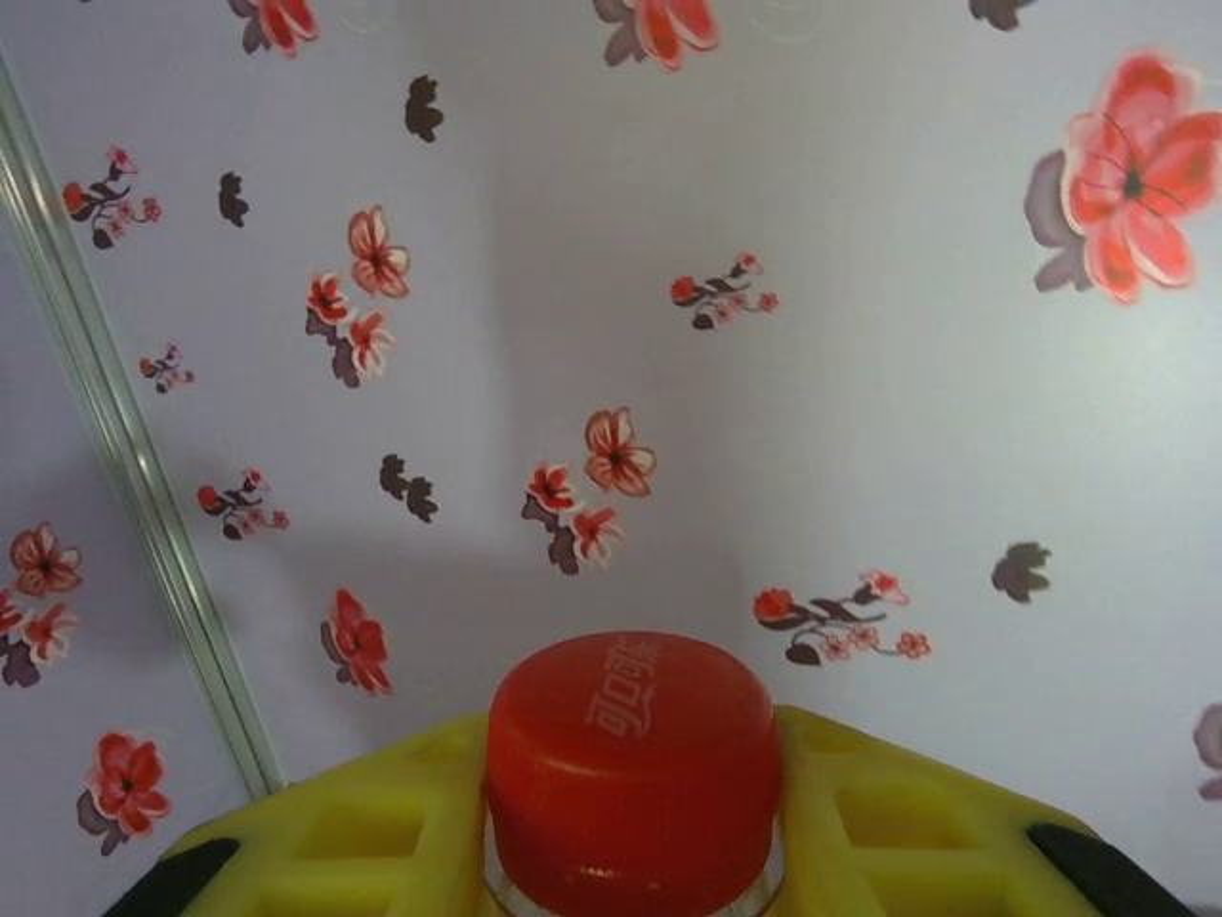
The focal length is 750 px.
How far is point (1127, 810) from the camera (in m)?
0.486
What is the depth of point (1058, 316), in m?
0.411
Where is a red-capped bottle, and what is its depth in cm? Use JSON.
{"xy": [634, 744], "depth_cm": 7.4}
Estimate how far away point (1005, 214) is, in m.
0.405
